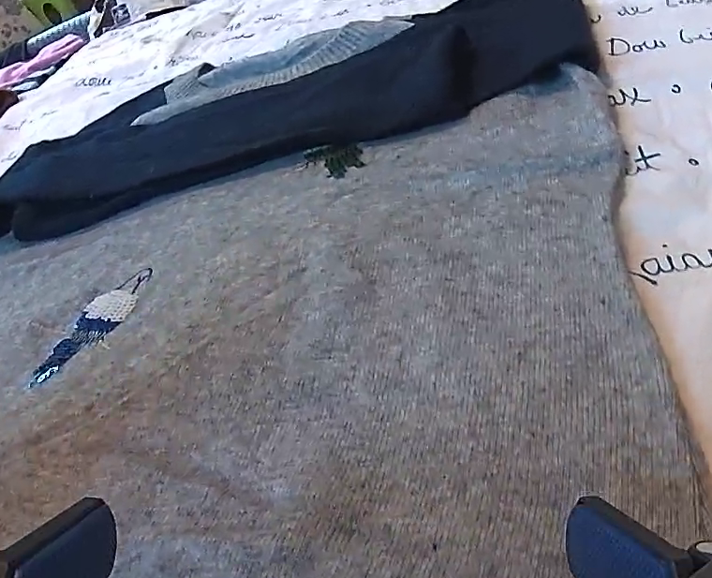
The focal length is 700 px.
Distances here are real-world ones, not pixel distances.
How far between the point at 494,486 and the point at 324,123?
0.839ft

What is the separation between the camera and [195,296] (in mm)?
298

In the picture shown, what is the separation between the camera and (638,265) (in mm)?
231

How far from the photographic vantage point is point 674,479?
0.158 meters

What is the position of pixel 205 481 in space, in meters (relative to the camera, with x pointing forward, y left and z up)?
(0.209, 0.047, -0.059)

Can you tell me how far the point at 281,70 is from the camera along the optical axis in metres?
0.513

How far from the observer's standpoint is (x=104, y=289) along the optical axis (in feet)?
1.112

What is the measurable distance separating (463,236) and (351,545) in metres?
0.138

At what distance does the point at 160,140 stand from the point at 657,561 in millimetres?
419

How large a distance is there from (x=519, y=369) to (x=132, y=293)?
0.199 metres

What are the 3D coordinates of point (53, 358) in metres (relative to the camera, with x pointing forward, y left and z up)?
(0.307, 0.142, -0.031)

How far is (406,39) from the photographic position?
0.438m

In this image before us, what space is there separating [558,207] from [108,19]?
1.114m

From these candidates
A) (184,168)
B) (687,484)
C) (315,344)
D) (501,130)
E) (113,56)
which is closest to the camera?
(687,484)

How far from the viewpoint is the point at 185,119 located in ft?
1.520

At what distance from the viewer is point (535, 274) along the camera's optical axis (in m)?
0.240

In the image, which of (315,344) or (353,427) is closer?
(353,427)

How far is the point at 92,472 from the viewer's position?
229 mm

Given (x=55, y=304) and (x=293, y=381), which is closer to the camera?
(x=293, y=381)

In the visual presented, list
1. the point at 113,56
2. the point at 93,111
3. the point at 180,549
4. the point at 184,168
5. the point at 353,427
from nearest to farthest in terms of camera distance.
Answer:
the point at 180,549 < the point at 353,427 < the point at 184,168 < the point at 93,111 < the point at 113,56

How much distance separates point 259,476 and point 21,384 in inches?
6.25

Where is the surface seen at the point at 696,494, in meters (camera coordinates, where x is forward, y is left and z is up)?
(0.153, -0.084, -0.049)

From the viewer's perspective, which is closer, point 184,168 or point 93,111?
point 184,168
